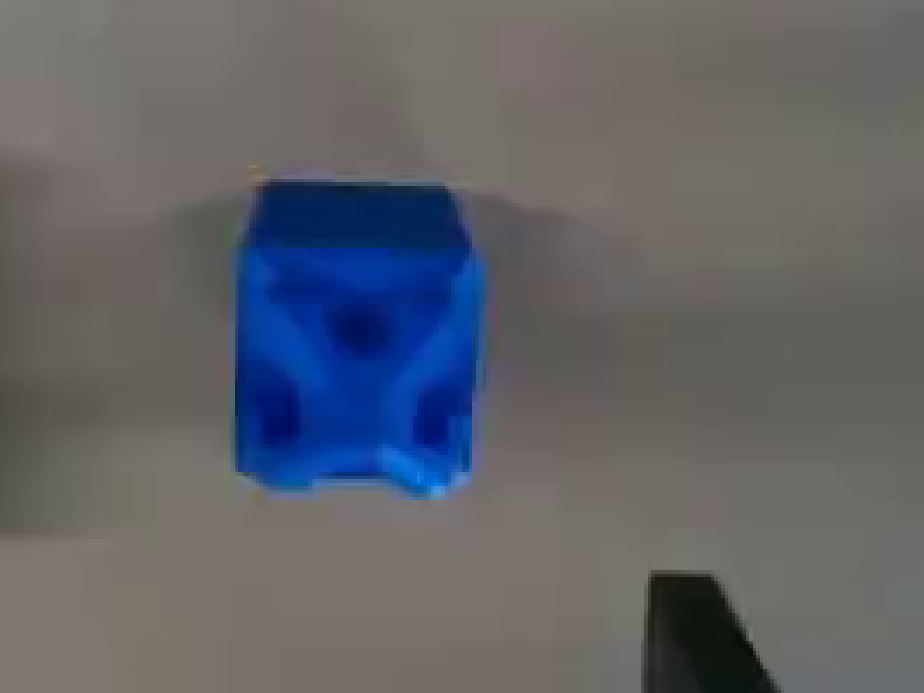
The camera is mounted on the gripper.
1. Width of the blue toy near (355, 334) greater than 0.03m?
Yes
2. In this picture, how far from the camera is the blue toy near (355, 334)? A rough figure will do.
25cm
